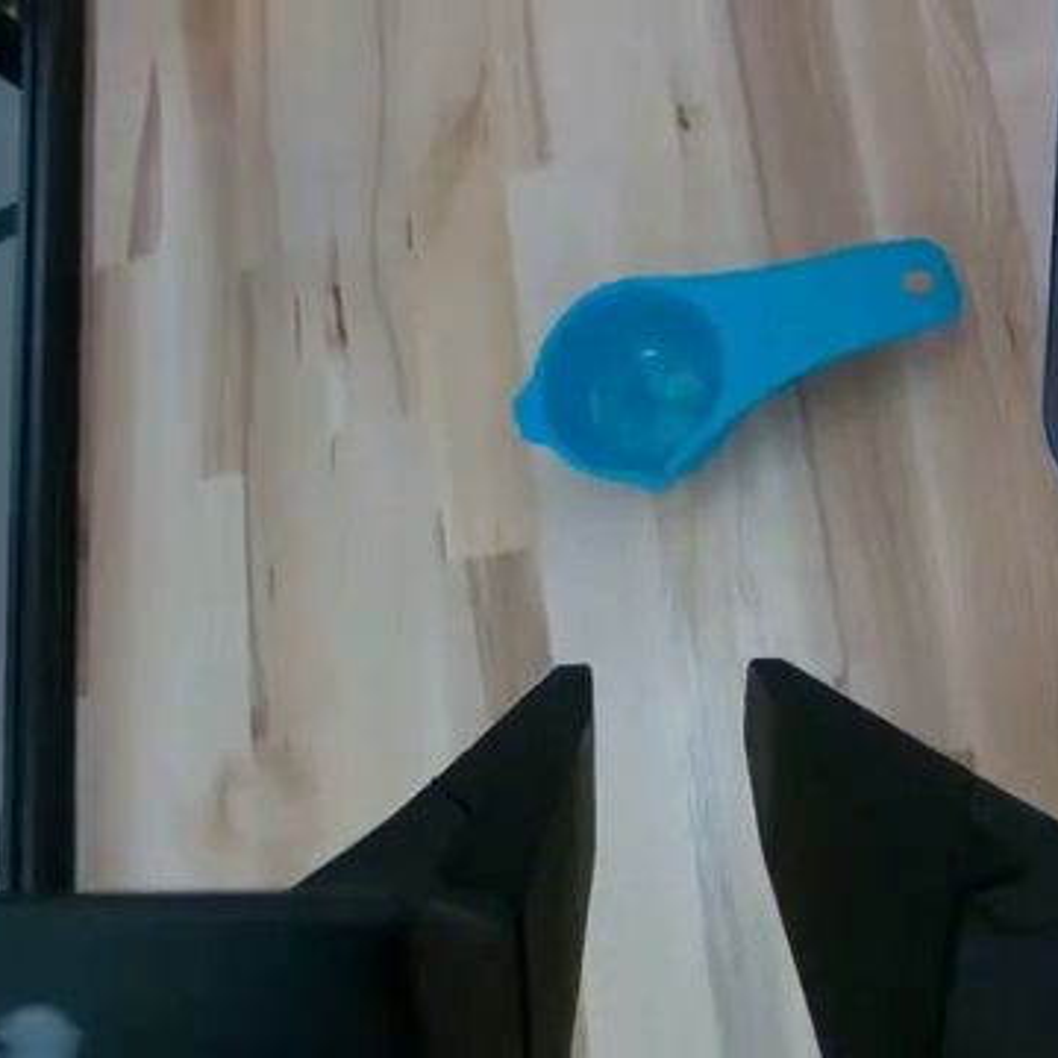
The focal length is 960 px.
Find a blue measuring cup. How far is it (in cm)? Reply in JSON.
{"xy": [671, 351], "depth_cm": 31.4}
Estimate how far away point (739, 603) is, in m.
0.313
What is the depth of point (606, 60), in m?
0.367
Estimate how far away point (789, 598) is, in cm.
30.7
